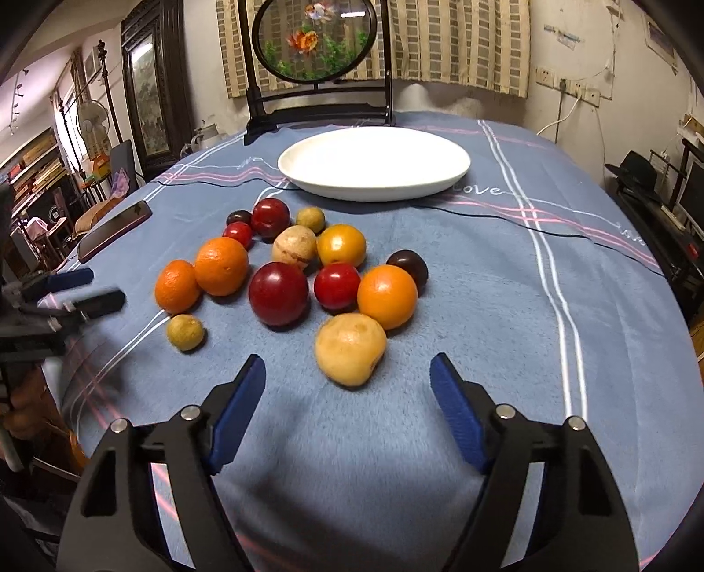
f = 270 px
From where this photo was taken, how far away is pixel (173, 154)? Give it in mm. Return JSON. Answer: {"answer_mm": 1271}
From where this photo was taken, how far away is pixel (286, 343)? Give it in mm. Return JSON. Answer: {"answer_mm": 167}
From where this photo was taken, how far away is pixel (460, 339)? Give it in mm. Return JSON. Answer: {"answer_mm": 158}
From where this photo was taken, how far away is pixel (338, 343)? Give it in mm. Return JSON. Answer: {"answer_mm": 133}
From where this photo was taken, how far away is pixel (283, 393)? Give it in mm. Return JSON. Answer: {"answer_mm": 142}
